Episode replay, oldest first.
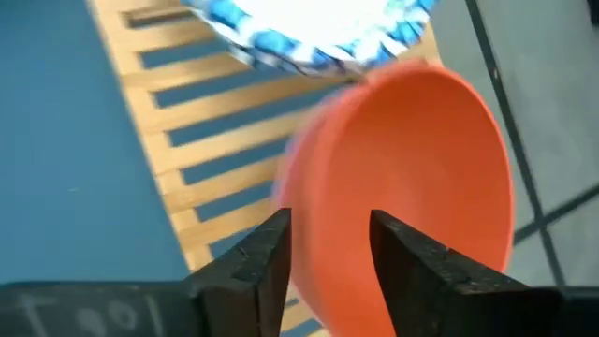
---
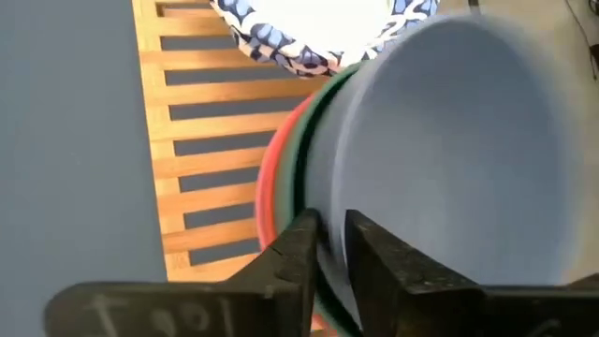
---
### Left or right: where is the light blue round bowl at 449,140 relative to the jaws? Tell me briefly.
It's right for the light blue round bowl at 449,140.

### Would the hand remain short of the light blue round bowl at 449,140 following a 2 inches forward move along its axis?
yep

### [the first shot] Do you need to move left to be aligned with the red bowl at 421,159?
nope

